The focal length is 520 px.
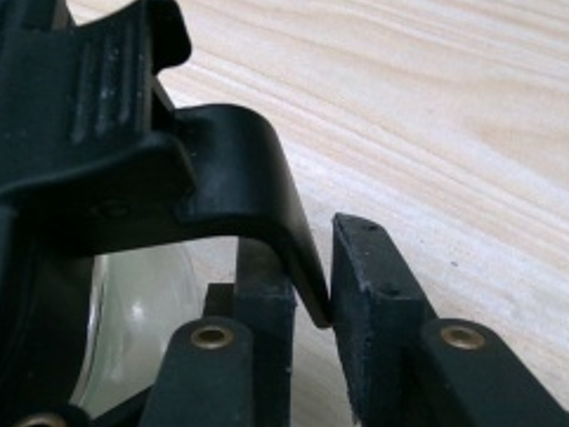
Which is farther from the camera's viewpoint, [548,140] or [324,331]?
[548,140]

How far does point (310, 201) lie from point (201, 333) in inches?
3.39

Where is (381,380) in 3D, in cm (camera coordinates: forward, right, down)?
(7.7, 1.4, 2.5)

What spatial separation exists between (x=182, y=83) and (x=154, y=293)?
79mm

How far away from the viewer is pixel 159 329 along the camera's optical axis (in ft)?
0.414

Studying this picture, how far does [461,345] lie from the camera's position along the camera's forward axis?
0.070 meters

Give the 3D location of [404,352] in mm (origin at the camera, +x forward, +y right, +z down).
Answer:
(76, 18, 21)

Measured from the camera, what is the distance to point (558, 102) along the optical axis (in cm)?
16.5

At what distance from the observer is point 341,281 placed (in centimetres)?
9.1

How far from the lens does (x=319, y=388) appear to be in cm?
12.7

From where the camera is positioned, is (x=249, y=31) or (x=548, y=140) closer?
(x=548, y=140)

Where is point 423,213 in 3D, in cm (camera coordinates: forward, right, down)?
(14.9, 4.0, 0.0)

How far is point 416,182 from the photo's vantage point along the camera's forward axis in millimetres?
154

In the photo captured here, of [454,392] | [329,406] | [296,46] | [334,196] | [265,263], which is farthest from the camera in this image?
[296,46]

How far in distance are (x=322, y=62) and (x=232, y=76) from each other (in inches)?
1.23

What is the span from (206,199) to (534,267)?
0.346ft

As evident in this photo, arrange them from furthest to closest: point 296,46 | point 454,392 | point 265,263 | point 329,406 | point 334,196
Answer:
1. point 296,46
2. point 334,196
3. point 329,406
4. point 265,263
5. point 454,392

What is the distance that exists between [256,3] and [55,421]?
0.172 meters

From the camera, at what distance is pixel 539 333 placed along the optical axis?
0.430ft

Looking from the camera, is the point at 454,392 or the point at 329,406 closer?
the point at 454,392

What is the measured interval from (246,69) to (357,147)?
0.050 meters

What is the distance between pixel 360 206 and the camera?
151 millimetres

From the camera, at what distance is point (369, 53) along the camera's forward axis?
0.179m
